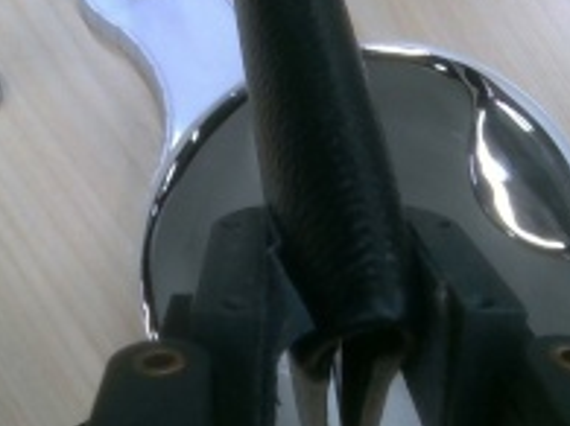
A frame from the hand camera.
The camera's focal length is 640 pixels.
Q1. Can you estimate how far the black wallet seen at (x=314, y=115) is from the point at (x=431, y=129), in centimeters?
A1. about 6.7 cm

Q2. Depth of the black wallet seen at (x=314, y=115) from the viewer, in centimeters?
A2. about 9.5 cm

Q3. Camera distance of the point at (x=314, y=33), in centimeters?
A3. about 10.3 cm

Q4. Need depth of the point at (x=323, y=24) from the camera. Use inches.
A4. about 4.1 in

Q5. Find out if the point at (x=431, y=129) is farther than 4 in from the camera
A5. yes

